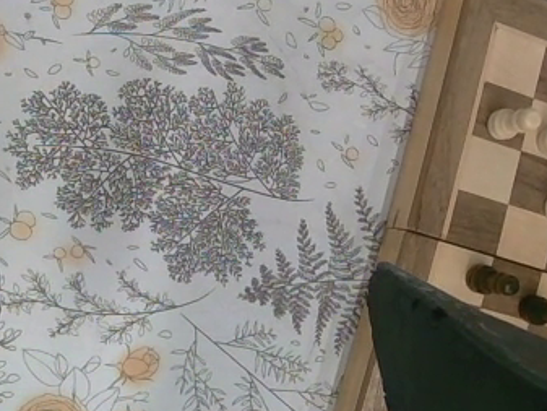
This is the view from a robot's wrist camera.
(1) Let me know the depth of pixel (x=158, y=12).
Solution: 32.4 cm
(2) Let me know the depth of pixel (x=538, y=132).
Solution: 36.3 cm
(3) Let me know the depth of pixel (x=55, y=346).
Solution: 31.1 cm
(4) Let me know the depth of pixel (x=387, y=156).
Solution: 36.5 cm
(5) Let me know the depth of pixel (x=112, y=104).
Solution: 31.8 cm
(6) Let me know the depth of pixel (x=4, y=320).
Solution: 30.3 cm
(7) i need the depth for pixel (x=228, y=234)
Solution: 33.8 cm
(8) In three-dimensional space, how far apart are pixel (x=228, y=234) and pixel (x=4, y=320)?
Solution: 12.3 cm
